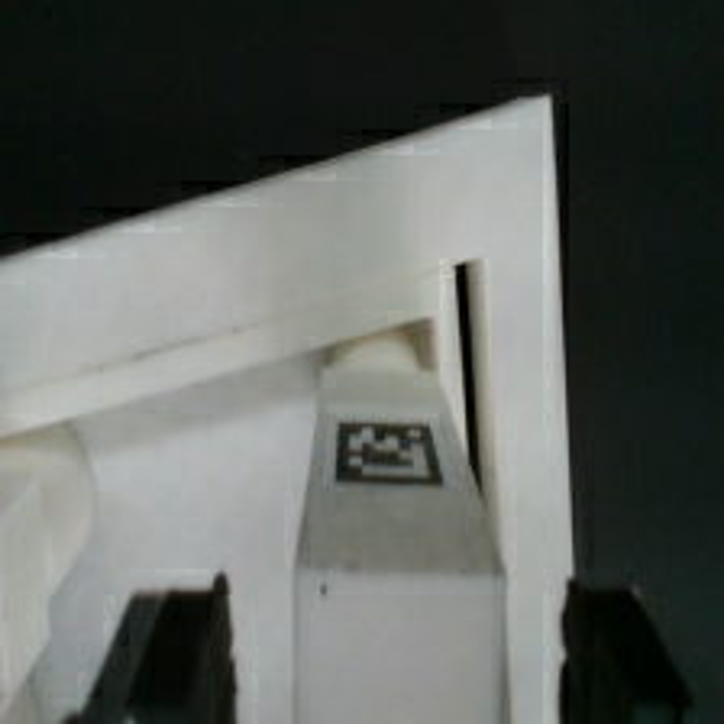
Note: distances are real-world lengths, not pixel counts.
spatial distance the spot at pixel (101, 593) to the spot at pixel (706, 163) = 217 mm.
sensor-to-spot at pixel (470, 179) distance = 134 mm.
closer to camera (the spot at pixel (172, 463) vs the spot at pixel (43, 525)) = The spot at pixel (43, 525).
viewer distance to the spot at pixel (250, 347) = 141 mm.
the spot at pixel (101, 593) range from camera = 183 mm.
the spot at pixel (576, 98) depth value = 157 mm.
